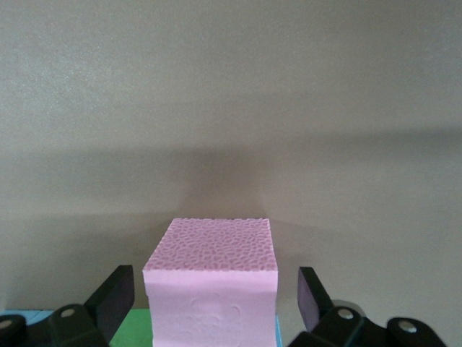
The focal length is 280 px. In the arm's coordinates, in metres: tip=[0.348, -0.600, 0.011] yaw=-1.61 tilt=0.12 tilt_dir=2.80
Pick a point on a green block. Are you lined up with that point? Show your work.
Green block: pixel (136, 329)
Where the gripper would land: (215, 282)
Gap right in the image ≈ -0.052 m
Gap up in the image ≈ -0.034 m
Image right, in the arm's axes = (cos(yaw), sin(yaw)) = (cos(-1.61), sin(-1.61)) = (-0.039, -0.999)
Image up, in the arm's axes = (-sin(yaw), cos(yaw)) = (0.999, -0.039)
Move = gap right × image right + gap up × image up = -0.052 × (-0.039, -0.999) + (-0.034) × (0.999, -0.039) = (-0.032, 0.053) m
Target = tip + move = (0.348, -0.600) + (-0.032, 0.053) = (0.316, -0.547) m
Length of the move = √((-0.032)² + 0.053²) = 0.062 m
Lined up (within 0.02 m)? 0.062 ≥ 0.02, so no
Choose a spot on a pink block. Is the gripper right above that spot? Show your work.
Pink block: pixel (211, 290)
Where the gripper would land: (215, 282)
Gap right in the image ≈ 0.003 m
Gap up in the image ≈ 0.023 m, ignoring height (the point only appears below the landing spot because of the viewpoint)
Image right, in the arm's axes = (cos(yaw), sin(yaw)) = (cos(-1.61), sin(-1.61)) = (-0.039, -0.999)
Image up, in the arm's axes = (-sin(yaw), cos(yaw)) = (0.999, -0.039)
Move = gap right × image right + gap up × image up = 0.003 × (-0.039, -0.999) + 0.023 × (0.999, -0.039) = (0.023, -0.004) m
Target = tip + move = (0.348, -0.600) + (0.023, -0.004) = (0.371, -0.604) m
Length of the move = √(0.023² + (-0.004)²) = 0.023 m
Lined up (within 0.02 m)? 0.023 ≥ 0.02, so no
